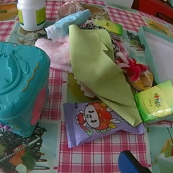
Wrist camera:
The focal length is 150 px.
<question>depth check: the point at x=19, y=2 beyond the purple cartoon-printed snack packet at x=98, y=119?</question>
<answer>Yep.</answer>
<question>Depth reading at the point at x=78, y=1?</question>
<answer>About 14.0 inches.</answer>
<question>How far is the point at x=78, y=1 located from the purple cartoon-printed snack packet at x=98, y=119?</question>
<answer>About 13.1 inches.</answer>
